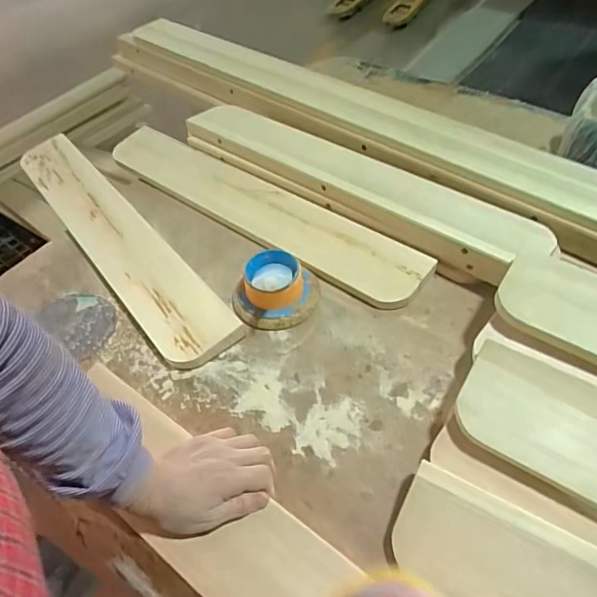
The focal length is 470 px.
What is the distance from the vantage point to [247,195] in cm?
73.9

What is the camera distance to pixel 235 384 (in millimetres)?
551

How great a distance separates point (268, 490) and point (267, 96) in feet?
2.230

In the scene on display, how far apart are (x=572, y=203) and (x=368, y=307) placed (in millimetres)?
288

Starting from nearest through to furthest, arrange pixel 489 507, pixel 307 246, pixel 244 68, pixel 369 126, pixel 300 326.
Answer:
pixel 489 507 < pixel 300 326 < pixel 307 246 < pixel 369 126 < pixel 244 68

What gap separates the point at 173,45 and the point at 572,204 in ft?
2.663

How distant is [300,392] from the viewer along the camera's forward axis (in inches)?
21.30

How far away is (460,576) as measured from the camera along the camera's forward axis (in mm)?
389

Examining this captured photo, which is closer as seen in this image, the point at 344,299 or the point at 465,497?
the point at 465,497

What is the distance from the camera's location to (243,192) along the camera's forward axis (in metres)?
0.743

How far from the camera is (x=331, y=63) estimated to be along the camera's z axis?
1019 millimetres

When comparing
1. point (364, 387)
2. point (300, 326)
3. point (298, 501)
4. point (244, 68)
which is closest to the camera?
point (298, 501)

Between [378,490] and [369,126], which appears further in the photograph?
[369,126]

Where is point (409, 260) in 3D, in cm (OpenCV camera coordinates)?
(14.6, -5.0, 61.5)

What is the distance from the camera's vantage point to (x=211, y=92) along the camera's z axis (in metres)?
0.911

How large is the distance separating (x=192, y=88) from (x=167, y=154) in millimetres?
212

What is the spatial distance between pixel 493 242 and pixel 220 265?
369mm

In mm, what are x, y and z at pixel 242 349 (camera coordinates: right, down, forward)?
(-69, 63, 577)

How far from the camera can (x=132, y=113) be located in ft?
6.739

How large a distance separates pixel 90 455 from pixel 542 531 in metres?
0.369

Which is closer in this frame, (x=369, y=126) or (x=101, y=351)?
(x=101, y=351)

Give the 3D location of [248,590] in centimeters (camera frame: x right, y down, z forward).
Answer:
(-4.5, 25.8, 40.7)

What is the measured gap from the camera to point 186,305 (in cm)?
59.5
